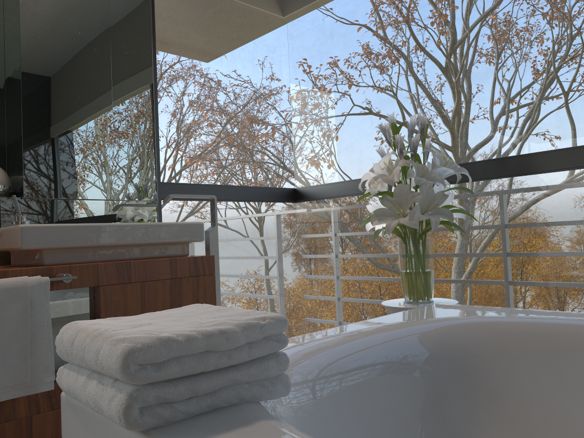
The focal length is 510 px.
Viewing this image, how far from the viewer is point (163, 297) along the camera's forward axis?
2.01 meters

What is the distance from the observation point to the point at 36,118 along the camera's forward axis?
7.05ft

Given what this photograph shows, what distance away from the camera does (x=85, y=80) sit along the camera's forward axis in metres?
2.30

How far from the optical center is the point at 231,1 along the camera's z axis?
8.34 meters

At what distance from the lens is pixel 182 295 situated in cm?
207

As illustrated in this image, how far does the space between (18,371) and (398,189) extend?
1.45m

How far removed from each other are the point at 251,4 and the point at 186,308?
249 cm

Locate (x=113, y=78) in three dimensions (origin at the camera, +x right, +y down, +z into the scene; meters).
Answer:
(-0.85, -0.64, 2.41)

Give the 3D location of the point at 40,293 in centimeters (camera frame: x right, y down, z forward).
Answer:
(-80, 26, 161)

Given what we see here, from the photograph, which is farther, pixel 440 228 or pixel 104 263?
pixel 440 228

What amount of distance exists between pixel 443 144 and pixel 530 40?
24.0 ft

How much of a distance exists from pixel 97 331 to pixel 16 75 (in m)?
1.78

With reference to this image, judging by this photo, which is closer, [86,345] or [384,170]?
[86,345]

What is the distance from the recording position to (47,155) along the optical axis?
2166 millimetres

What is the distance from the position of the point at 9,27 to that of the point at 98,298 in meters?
1.32

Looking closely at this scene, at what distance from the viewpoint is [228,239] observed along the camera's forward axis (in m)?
8.17

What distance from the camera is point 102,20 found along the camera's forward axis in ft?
7.81

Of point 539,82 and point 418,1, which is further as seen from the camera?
point 418,1

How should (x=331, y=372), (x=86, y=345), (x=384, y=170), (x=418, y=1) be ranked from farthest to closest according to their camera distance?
1. (x=418, y=1)
2. (x=384, y=170)
3. (x=331, y=372)
4. (x=86, y=345)

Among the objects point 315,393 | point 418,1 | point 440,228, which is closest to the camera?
point 315,393

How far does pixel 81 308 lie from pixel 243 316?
3.84 ft

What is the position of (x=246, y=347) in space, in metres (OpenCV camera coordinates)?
(-0.07, 0.22, 0.82)

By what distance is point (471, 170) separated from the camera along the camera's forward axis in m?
2.37
